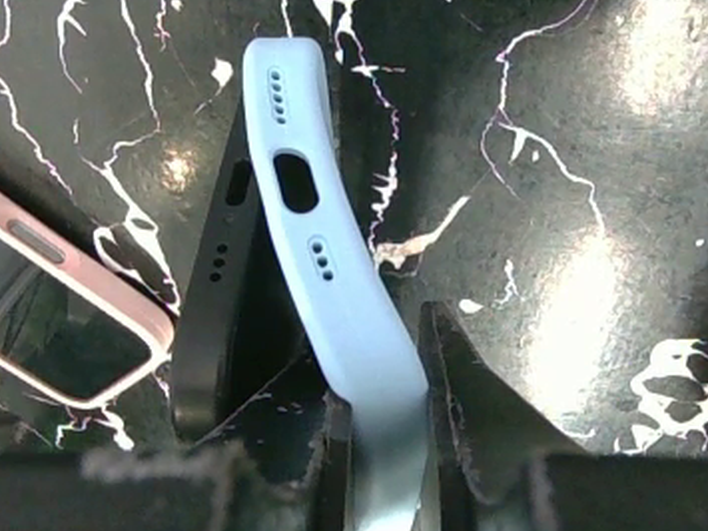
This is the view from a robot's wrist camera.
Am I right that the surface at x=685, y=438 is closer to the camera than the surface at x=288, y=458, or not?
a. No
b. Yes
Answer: a
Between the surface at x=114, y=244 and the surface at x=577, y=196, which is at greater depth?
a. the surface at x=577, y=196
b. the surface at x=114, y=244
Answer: b
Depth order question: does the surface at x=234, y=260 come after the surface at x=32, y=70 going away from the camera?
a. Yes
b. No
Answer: b
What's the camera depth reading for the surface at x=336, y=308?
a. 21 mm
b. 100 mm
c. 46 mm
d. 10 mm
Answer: b
